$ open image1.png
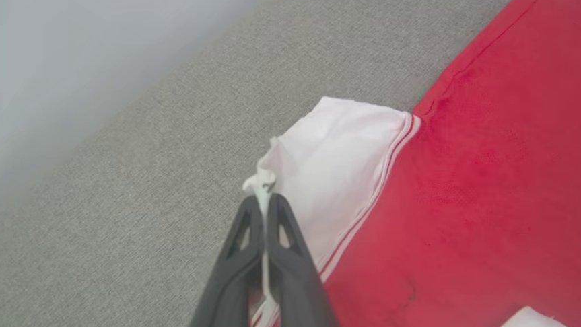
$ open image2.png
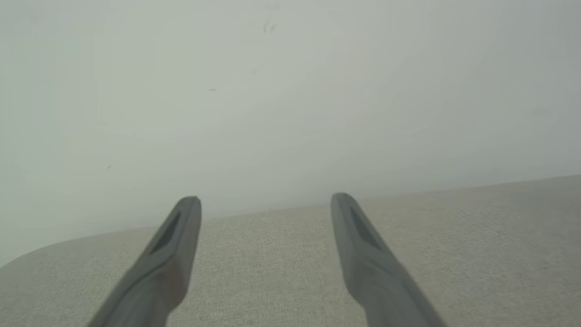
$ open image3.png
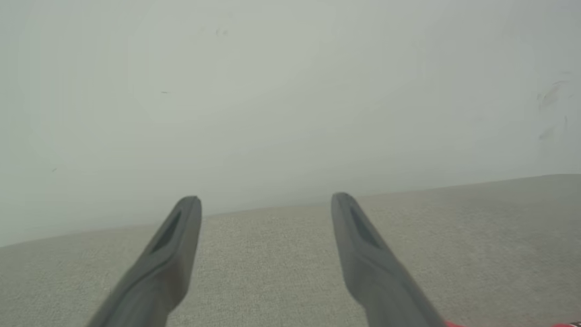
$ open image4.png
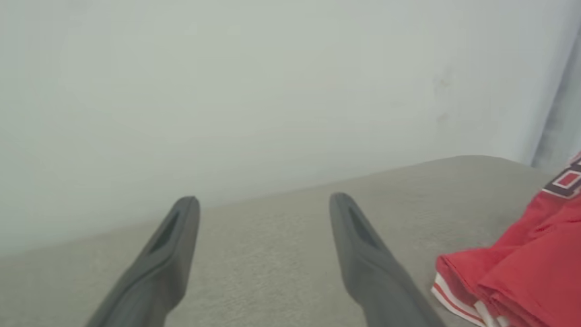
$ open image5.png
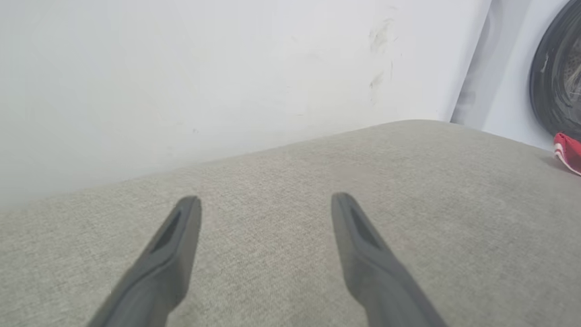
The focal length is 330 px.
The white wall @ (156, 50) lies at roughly 411 millimeters from the camera.
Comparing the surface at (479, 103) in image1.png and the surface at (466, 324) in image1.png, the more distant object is the surface at (479, 103) in image1.png.
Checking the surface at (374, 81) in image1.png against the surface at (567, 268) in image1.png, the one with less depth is the surface at (567, 268) in image1.png.
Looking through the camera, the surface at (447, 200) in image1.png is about 235 millimeters away.
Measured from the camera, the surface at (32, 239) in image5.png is 187 millimeters away.
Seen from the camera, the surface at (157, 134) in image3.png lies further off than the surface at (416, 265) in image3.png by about 247 millimeters.
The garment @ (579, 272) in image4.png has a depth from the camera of 243 millimeters.
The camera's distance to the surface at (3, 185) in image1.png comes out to 433 millimeters.
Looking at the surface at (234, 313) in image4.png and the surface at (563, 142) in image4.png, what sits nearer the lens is the surface at (234, 313) in image4.png.
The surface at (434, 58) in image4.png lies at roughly 748 millimeters from the camera.
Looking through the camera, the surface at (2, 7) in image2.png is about 489 millimeters away.
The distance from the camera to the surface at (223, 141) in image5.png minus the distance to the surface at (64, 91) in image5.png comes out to 163 millimeters.
